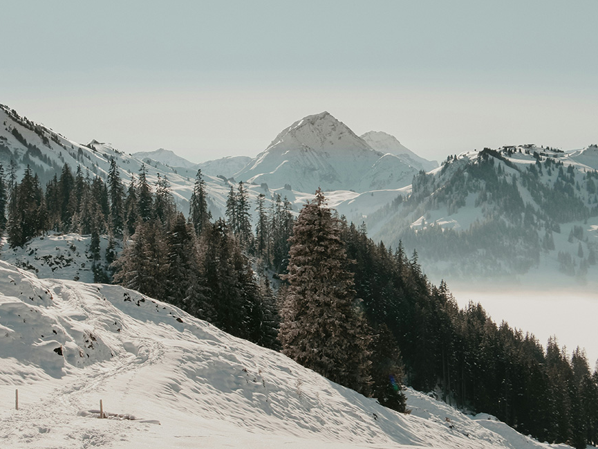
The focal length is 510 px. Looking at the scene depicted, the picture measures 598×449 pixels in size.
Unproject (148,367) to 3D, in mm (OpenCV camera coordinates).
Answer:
(-4870, 4615, 16717)

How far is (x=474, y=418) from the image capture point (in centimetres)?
5247

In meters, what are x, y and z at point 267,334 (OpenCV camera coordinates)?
(-2.91, 10.14, 47.30)

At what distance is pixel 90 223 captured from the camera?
75783 mm

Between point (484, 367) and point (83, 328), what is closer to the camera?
point (83, 328)

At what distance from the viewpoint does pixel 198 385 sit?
55.6 ft

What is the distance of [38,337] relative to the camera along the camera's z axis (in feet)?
49.7

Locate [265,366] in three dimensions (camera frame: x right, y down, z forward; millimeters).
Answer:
(-1354, 5835, 21145)

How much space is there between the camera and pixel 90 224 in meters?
76.0

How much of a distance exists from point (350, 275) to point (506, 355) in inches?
2310

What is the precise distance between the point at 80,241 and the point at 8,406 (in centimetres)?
6220

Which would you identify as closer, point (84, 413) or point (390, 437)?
point (84, 413)

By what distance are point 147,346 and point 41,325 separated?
4100 mm

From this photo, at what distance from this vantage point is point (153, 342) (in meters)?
19.5

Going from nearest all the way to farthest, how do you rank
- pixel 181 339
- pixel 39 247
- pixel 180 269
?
pixel 181 339, pixel 180 269, pixel 39 247

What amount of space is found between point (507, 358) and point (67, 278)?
63.0 metres

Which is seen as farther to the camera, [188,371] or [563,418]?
[563,418]

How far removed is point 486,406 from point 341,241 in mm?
59802

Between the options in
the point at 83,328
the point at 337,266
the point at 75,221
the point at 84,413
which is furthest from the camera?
the point at 75,221

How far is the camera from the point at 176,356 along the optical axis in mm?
18382

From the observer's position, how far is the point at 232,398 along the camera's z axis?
55.7ft

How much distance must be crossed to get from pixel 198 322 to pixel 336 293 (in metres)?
8.12

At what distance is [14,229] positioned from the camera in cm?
7140
